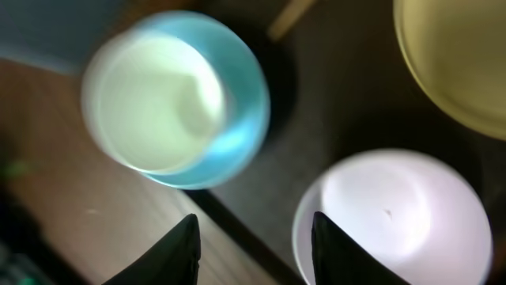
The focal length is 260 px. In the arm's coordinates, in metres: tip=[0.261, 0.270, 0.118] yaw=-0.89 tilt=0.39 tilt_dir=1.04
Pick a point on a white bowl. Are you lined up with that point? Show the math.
White bowl: at (399, 201)
Spot straight below the gripper: (272, 172)
Gap right in the image ~ 0.095 m
Gap up in the image ~ -0.014 m
Image right, in the arm's axes = (cos(yaw), sin(yaw)) = (cos(-0.89), sin(-0.89)) = (0.629, -0.777)
Image up, in the arm's axes = (-sin(yaw), cos(yaw)) = (0.777, 0.629)
Move = gap right * image right + gap up * image up = 0.095 * (0.629, -0.777) + (-0.014) * (0.777, 0.629) = (0.049, -0.083) m
New position = tip + move = (0.261, 0.270) + (0.049, -0.083) = (0.310, 0.187) m
Length of the move = sqrt(0.049**2 + (-0.083)**2) = 0.096 m
Lined up (within 0.02 m)? 0.096 >= 0.02, so no
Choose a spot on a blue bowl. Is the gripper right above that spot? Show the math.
Blue bowl: at (227, 54)
Spot straight below the gripper: (272, 172)
Gap right in the image ~ -0.028 m
Gap up in the image ~ 0.088 m
Image right, in the arm's axes = (cos(yaw), sin(yaw)) = (cos(-0.89), sin(-0.89)) = (0.629, -0.777)
Image up, in the arm's axes = (-sin(yaw), cos(yaw)) = (0.777, 0.629)
Move = gap right * image right + gap up * image up = -0.028 * (0.629, -0.777) + 0.088 * (0.777, 0.629) = (0.051, 0.077) m
New position = tip + move = (0.261, 0.270) + (0.051, 0.077) = (0.312, 0.347) m
Length of the move = sqrt(0.051**2 + 0.077**2) = 0.092 m
Lined up (within 0.02 m)? 0.092 >= 0.02, so no
